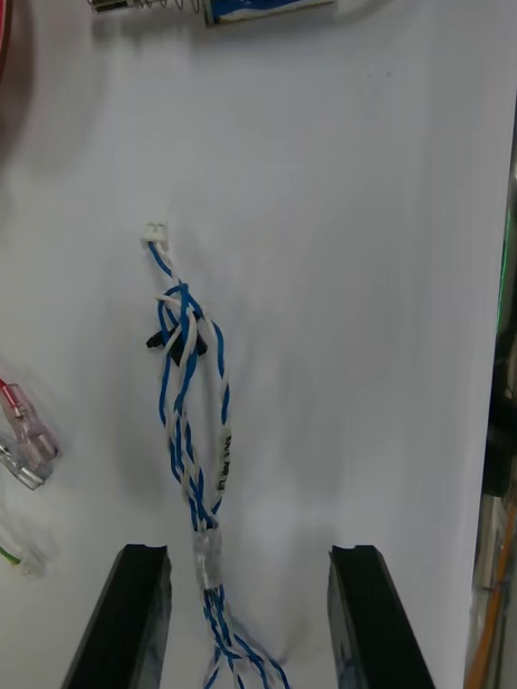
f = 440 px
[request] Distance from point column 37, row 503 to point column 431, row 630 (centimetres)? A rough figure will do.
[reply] roughly 12 cm
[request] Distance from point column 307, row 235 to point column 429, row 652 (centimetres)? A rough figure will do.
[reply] roughly 13 cm
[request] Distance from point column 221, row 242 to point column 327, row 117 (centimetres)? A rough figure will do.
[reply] roughly 4 cm
